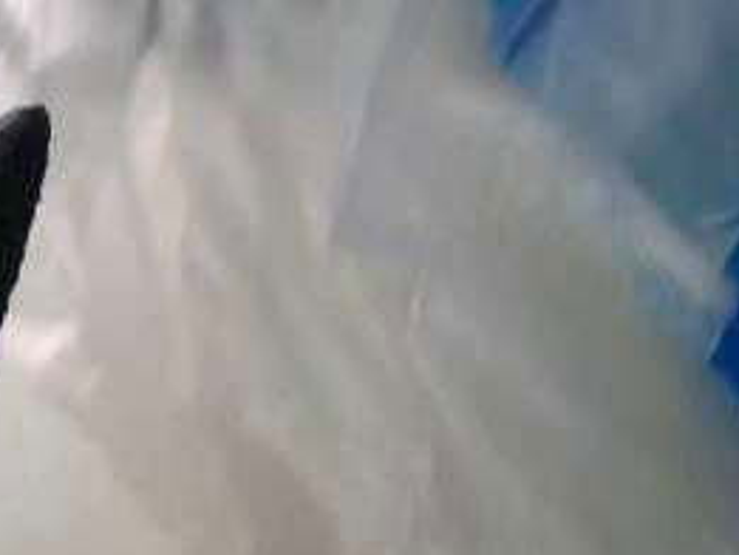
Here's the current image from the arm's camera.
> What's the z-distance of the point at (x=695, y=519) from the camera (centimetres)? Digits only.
18
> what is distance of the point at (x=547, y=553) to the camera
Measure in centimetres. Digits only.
18
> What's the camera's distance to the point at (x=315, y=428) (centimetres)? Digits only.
19
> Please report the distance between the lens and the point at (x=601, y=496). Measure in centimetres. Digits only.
18
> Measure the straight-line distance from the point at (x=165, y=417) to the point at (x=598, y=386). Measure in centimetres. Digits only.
12
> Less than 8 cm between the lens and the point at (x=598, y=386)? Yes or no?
No.
